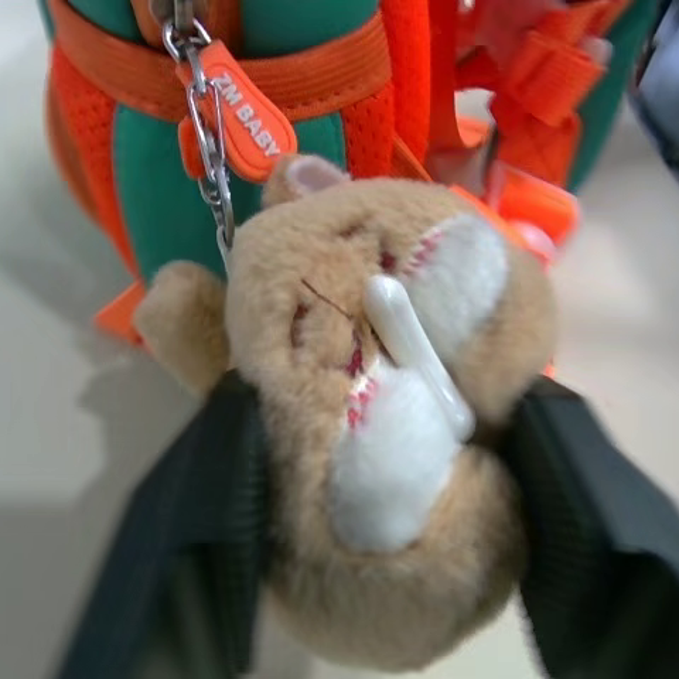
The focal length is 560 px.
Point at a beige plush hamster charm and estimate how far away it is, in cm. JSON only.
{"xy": [385, 318], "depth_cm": 8.1}
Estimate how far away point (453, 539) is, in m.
0.071
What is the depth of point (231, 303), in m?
0.087
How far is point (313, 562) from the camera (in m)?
0.071
